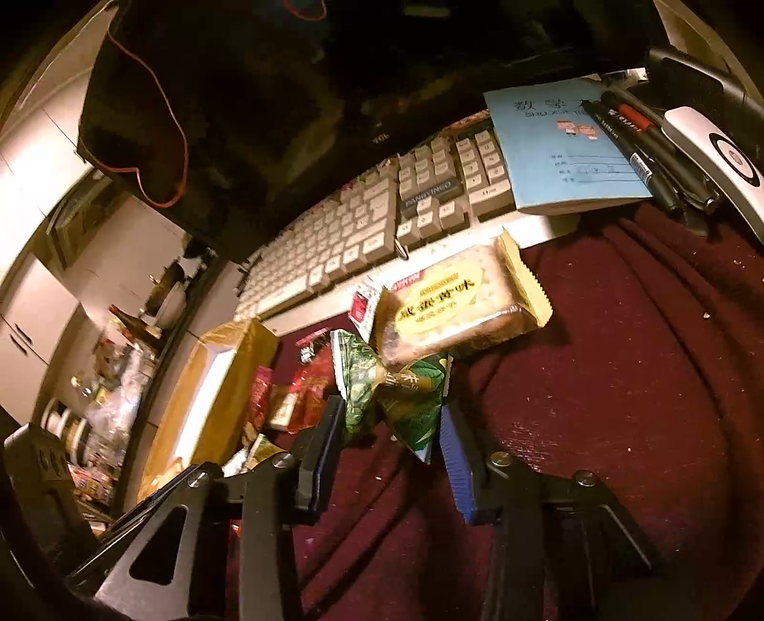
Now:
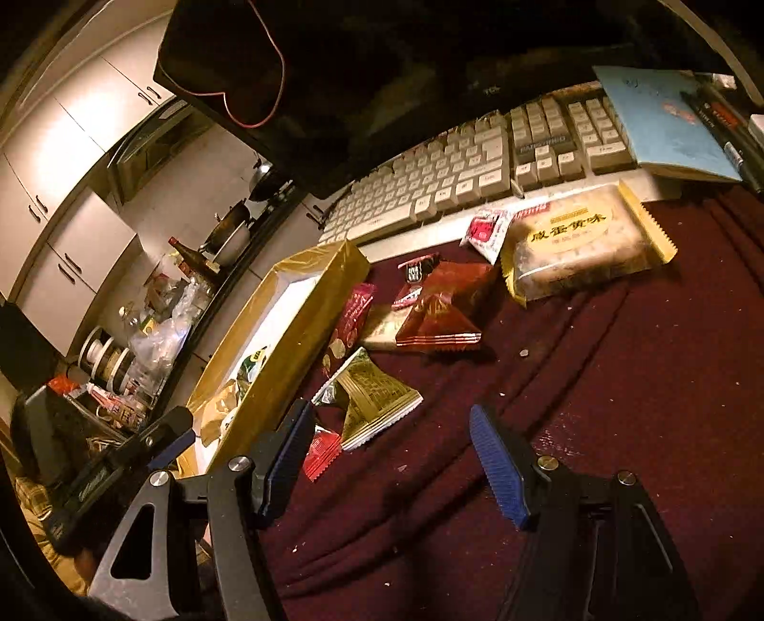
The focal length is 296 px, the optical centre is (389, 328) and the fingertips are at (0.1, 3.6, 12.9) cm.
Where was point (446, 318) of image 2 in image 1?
[320, 411]
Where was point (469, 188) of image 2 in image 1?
[355, 256]
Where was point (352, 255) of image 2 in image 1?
[258, 333]
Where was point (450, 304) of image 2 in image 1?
[321, 399]
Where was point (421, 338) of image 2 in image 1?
[305, 428]
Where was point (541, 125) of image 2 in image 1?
[427, 172]
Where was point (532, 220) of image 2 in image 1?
[404, 294]
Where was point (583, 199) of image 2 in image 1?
[458, 260]
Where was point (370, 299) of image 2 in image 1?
[269, 385]
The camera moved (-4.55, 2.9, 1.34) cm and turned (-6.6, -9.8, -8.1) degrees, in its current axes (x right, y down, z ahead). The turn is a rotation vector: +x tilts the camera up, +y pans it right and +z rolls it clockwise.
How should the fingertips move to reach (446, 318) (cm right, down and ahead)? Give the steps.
Same point in image 1: (320, 411)
Lens distortion: too large to triangulate
Estimated depth ≈ 15.1 cm
Right of the camera = (x − centre x) × depth / focal length = (446 − 389) × 15.1 / 296 = 2.9 cm
Down from the camera = (y − centre y) × depth / focal length = (318 − 328) × 15.1 / 296 = -0.5 cm
Offset = (right, down, depth) − fingertips = (2.9, -0.5, 15.1) − (0.1, 3.6, 12.9) = (2.8, -4.1, 2.2) cm
Would closing now pinch that exact spot? no
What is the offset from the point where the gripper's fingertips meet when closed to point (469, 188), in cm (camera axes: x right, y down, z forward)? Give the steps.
Same point in image 1: (355, 256)
Lens distortion: too large to triangulate
Estimated depth ≈ 22.4 cm
Right of the camera ≈ 6.8 cm
Down from the camera ≈ -11.9 cm
Offset = (right, down, depth) − fingertips = (6.8, -11.9, 22.4) − (0.1, 3.6, 12.9) = (6.7, -15.5, 9.5) cm
Would closing now pinch that exact spot? no
